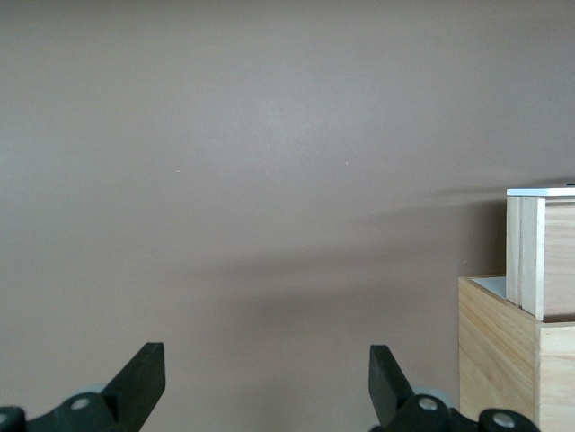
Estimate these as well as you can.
sideways and up-down TCP shift to the drawer at pixel <540, 252>: Right: 12 inches, up: 0 inches
forward fingertip travel left to the drawer at pixel <540, 252>: 9 inches
TCP lateral offset to the box at pixel <507, 346>: Right: 11 inches
